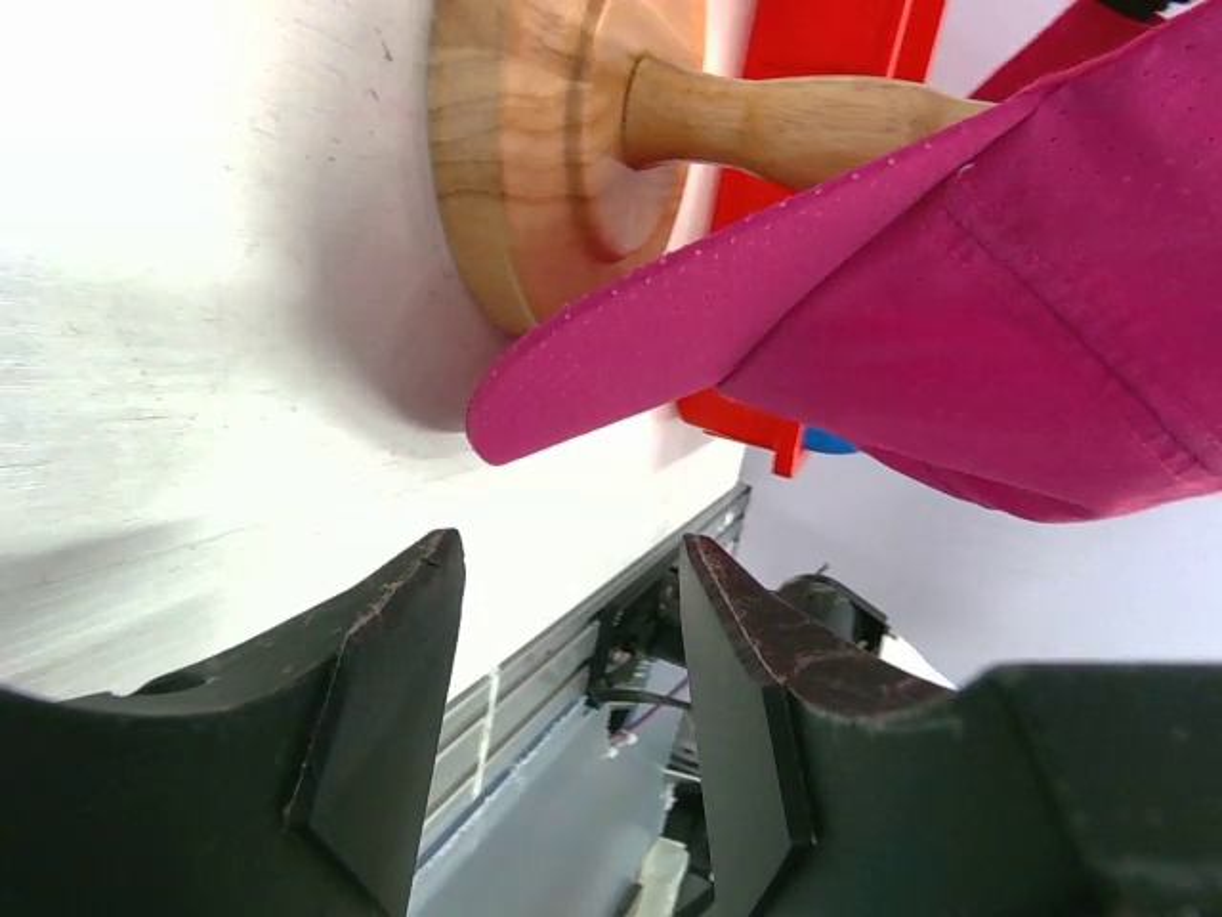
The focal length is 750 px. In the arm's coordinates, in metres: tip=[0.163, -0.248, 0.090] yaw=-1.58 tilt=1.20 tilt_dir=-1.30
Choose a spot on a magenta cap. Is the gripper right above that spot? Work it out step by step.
Magenta cap: pixel (955, 287)
Spot straight below the gripper: (275, 466)
Error right in the image ≈ 0.061 m
Error up in the image ≈ 0.042 m
Image right, in the arm's axes = (cos(yaw), sin(yaw)) = (cos(-1.58), sin(-1.58)) = (-0.009, -1.000)
Image up, in the arm's axes = (-sin(yaw), cos(yaw)) = (1.000, -0.009)
Move = error right × image right + error up × image up = 0.061 × (-0.009, -1.000) + 0.042 × (1.000, -0.009) = (0.041, -0.061) m
Goal = tip + move = (0.163, -0.248) + (0.041, -0.061) = (0.204, -0.309) m
Length of the move = √(0.041² + (-0.061)²) = 0.073 m
Lined up (within 0.02 m)? 0.073 ≥ 0.02, so no
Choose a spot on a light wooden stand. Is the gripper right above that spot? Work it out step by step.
Light wooden stand: pixel (537, 153)
Spot straight below the gripper: (275, 466)
Error right in the image ≈ 0.085 m
Error up in the image ≈ 0.053 m
Image right, in the arm's axes = (cos(yaw), sin(yaw)) = (cos(-1.58), sin(-1.58)) = (-0.009, -1.000)
Image up, in the arm's axes = (-sin(yaw), cos(yaw)) = (1.000, -0.009)
Move = error right × image right + error up × image up = 0.085 × (-0.009, -1.000) + 0.053 × (1.000, -0.009) = (0.052, -0.085) m
Goal = tip + move = (0.163, -0.248) + (0.052, -0.085) = (0.215, -0.333) m
Length of the move = √(0.052² + (-0.085)²) = 0.100 m
Lined up (within 0.02 m)? 0.100 ≥ 0.02, so no
